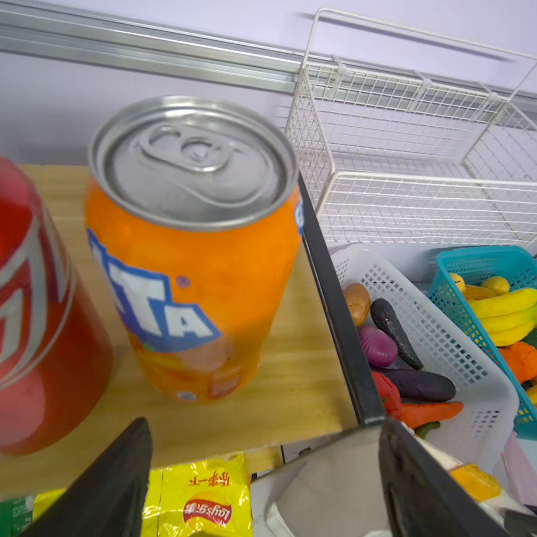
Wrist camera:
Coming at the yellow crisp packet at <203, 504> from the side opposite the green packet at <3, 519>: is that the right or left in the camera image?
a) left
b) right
b)
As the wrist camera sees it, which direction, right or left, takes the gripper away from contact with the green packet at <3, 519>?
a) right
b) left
a)
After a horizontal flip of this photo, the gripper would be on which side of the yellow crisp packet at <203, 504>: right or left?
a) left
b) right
a)
